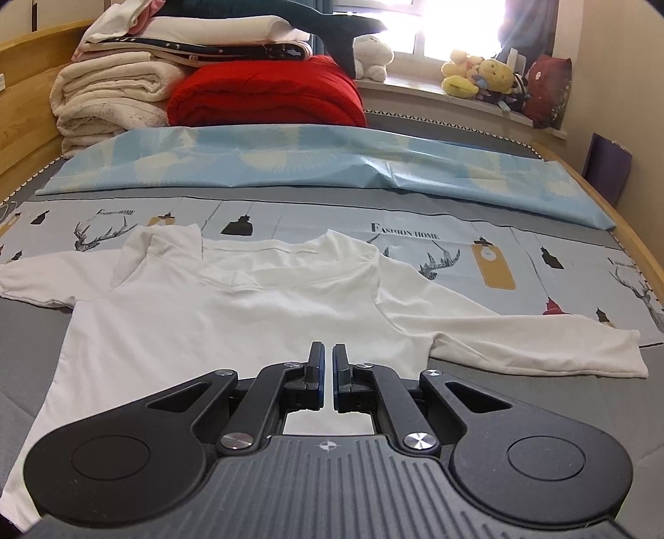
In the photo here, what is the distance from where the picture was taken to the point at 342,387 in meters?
0.095

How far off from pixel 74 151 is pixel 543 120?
6.427ft

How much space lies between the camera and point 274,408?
0.074 m

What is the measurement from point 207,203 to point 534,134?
139.2 cm

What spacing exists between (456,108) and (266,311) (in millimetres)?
1219

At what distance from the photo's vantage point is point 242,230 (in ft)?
1.736

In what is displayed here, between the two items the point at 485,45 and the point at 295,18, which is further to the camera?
the point at 485,45

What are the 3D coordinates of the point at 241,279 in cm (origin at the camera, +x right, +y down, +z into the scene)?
(-12.4, 0.2, 43.5)

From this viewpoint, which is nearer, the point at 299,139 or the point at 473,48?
the point at 299,139

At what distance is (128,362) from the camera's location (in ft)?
1.036

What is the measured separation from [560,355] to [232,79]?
0.911m

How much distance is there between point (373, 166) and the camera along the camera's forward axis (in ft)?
2.138

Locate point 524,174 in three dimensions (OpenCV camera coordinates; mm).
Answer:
(596, -313, 769)

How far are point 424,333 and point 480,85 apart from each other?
129.2cm

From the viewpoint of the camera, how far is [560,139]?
1.055 metres

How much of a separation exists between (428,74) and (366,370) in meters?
1.972

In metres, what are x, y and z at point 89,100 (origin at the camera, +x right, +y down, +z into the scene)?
(-0.802, -0.596, 0.688)

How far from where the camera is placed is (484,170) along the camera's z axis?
2.475 feet

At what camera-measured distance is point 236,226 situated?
1.761 ft

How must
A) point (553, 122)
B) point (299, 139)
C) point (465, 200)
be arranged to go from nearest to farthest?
point (465, 200), point (299, 139), point (553, 122)

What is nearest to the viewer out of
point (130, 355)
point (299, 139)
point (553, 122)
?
point (130, 355)

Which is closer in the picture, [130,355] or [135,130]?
[130,355]

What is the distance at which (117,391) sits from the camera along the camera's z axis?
28.5 cm
